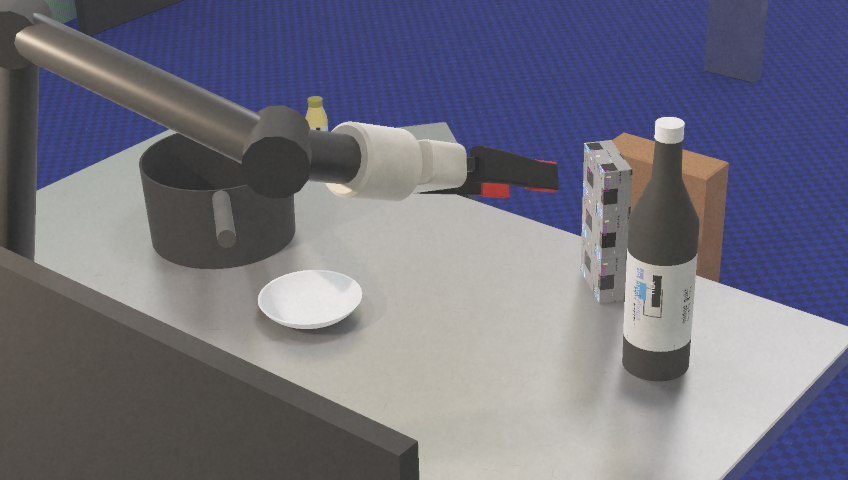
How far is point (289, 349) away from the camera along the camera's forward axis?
5.543 ft

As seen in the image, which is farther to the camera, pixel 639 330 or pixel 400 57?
pixel 400 57

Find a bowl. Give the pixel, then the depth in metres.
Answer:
[310,298], 1.781 metres

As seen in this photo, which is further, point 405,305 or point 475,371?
point 405,305

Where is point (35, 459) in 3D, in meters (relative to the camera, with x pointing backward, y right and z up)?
(-1.279, -0.346, -0.196)

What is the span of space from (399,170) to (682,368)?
0.59 m

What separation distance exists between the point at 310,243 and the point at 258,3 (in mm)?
3313

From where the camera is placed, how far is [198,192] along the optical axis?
70.94 inches

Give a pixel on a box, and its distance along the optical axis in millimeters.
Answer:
(605, 220), 1700 millimeters

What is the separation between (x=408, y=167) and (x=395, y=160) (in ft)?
0.05

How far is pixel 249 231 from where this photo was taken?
1845mm

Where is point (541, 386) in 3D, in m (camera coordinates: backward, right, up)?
(-1.609, 0.132, -0.164)

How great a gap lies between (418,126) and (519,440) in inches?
63.85

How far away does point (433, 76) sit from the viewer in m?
4.46

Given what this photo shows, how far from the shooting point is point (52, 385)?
1203mm

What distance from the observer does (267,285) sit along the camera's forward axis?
1.77m

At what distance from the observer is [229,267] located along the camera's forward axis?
1860 millimetres

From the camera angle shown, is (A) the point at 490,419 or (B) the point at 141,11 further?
(B) the point at 141,11

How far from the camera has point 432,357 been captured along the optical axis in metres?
1.67
